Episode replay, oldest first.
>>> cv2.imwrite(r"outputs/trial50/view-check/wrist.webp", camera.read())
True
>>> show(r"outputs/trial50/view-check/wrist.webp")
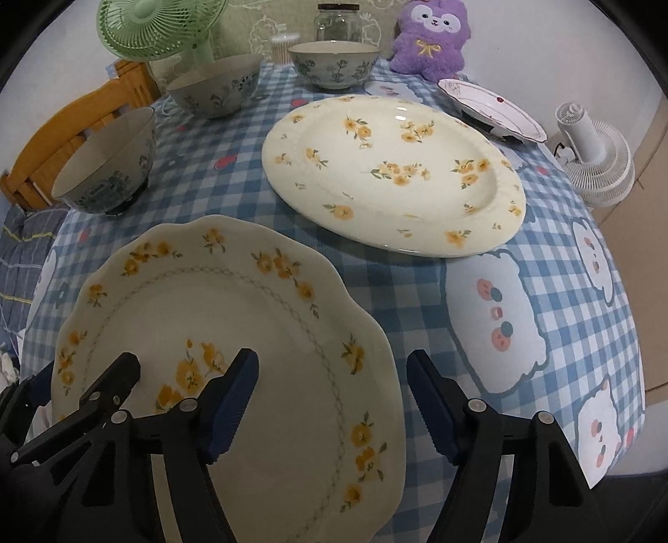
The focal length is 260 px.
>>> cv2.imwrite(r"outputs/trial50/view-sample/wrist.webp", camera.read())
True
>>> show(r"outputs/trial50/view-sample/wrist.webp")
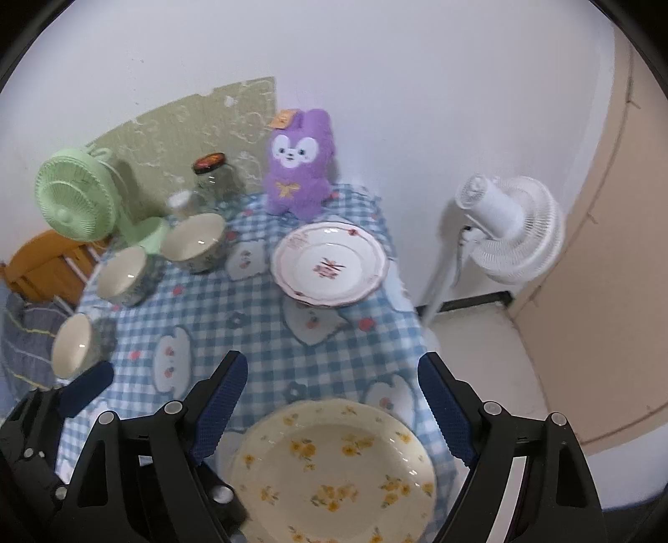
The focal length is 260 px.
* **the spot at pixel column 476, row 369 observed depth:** 39.7 inches
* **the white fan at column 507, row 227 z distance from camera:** 19.0 inches
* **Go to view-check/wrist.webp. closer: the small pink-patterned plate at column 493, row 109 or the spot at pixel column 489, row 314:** the spot at pixel column 489, row 314
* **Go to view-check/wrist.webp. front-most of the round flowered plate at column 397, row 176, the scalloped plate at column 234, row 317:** the scalloped plate
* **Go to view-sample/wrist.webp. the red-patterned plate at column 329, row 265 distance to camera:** 16.5 inches
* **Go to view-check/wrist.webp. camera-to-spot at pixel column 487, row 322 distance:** 5.5 inches
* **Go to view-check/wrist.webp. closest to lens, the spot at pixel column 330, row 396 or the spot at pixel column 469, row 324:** the spot at pixel column 330, row 396
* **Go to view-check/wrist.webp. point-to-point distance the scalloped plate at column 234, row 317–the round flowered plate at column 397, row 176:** 6.2 inches
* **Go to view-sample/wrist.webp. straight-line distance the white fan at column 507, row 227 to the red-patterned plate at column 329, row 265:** 16.7 inches
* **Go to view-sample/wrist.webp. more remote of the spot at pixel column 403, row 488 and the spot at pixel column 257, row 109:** the spot at pixel column 257, row 109
